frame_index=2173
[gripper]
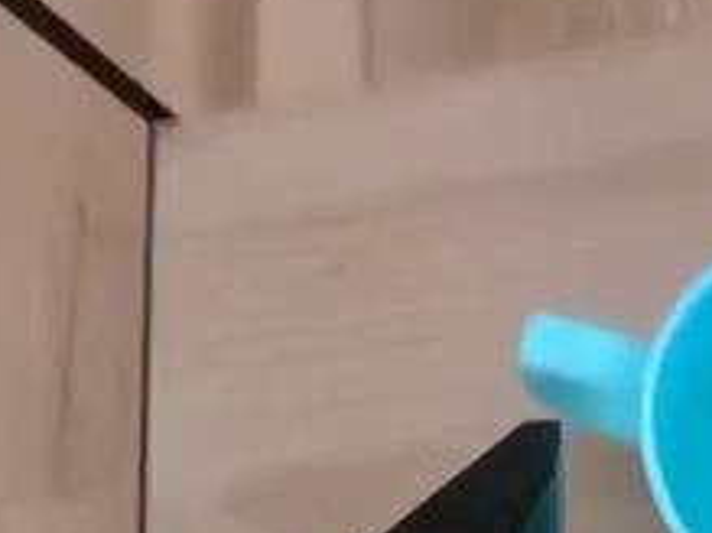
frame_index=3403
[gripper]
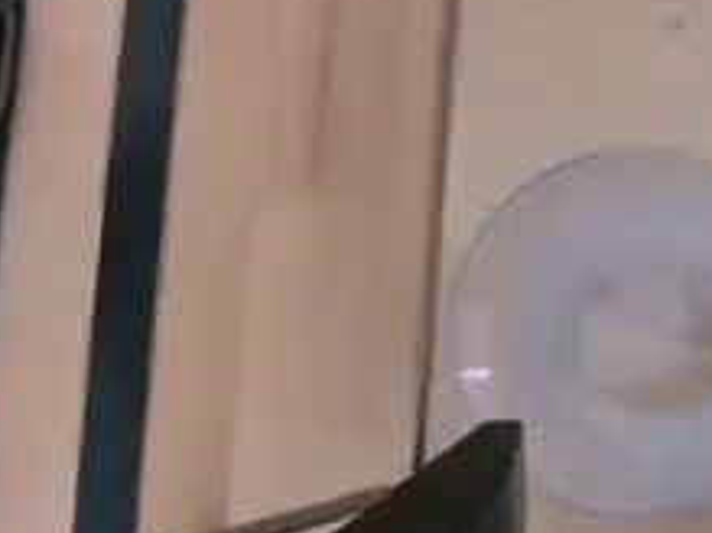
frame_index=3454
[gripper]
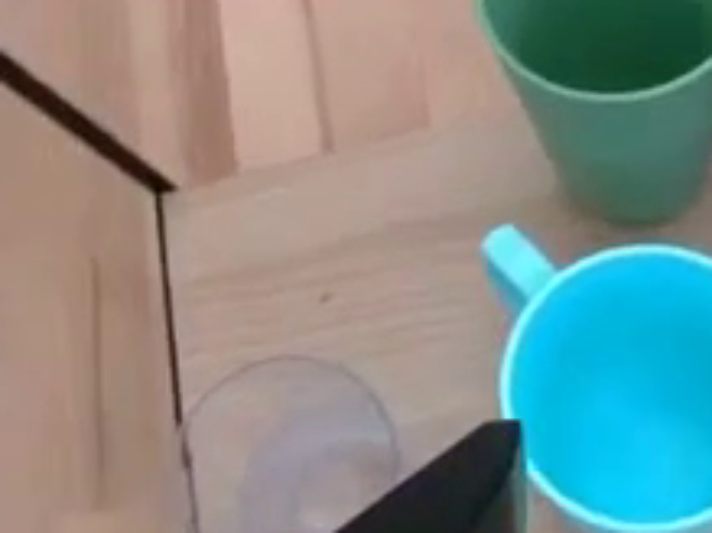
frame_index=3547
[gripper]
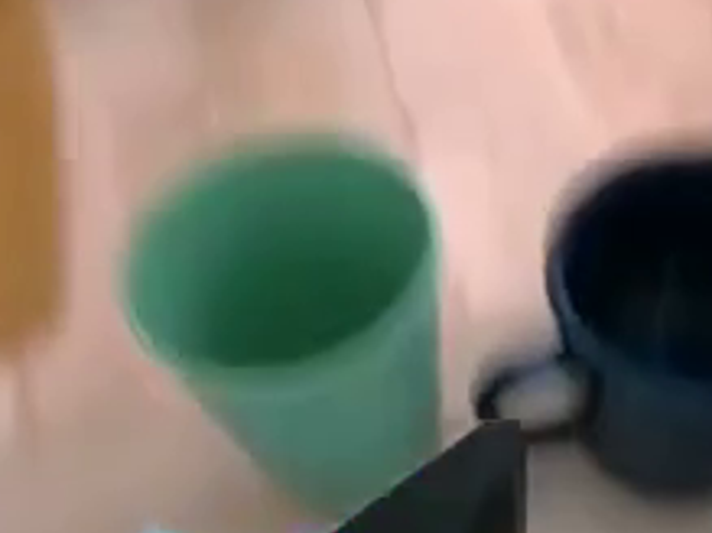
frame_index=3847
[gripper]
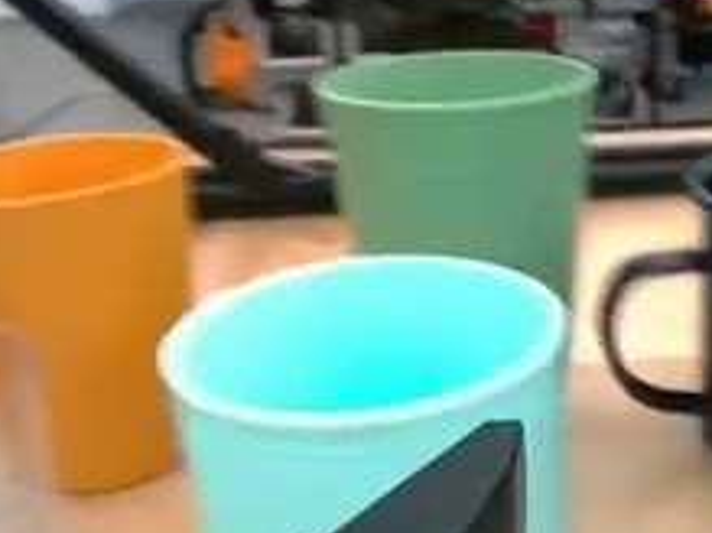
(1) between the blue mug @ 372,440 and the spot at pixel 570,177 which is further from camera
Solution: the spot at pixel 570,177
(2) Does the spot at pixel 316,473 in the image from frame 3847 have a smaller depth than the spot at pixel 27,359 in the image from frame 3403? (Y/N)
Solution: Y
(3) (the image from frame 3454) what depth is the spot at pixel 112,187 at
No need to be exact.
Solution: 54 centimetres
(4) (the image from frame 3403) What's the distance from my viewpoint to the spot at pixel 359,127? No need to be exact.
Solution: 36 centimetres
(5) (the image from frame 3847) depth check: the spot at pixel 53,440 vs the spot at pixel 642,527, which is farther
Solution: the spot at pixel 53,440
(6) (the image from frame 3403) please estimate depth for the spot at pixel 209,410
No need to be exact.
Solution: 37 centimetres
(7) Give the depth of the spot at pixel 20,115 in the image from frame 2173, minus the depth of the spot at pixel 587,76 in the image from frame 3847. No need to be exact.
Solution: 14 centimetres
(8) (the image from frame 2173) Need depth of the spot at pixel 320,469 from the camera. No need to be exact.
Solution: 32 centimetres
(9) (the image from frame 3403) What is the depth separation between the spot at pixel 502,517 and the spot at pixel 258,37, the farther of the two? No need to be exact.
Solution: 28 centimetres
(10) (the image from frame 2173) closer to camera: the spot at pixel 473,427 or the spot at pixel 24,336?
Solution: the spot at pixel 473,427
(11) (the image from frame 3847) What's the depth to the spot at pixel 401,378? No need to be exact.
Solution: 28 centimetres
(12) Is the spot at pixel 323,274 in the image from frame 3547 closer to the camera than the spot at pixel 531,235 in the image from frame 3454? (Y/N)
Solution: Y
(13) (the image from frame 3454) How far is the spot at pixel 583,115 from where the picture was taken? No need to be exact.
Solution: 31 centimetres
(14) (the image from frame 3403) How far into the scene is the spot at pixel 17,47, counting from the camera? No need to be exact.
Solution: 40 centimetres
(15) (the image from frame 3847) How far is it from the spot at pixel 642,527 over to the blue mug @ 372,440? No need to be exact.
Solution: 14 centimetres
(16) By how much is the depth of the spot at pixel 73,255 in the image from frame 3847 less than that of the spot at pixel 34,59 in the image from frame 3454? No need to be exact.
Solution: 25 centimetres
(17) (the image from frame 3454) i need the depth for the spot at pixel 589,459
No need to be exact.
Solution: 37 centimetres
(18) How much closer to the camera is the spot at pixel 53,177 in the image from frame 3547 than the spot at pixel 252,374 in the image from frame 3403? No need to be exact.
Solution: 7 centimetres
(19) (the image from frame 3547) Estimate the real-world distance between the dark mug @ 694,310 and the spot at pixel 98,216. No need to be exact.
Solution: 29 centimetres
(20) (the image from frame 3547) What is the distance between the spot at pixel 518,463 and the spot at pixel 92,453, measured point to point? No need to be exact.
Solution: 34 centimetres
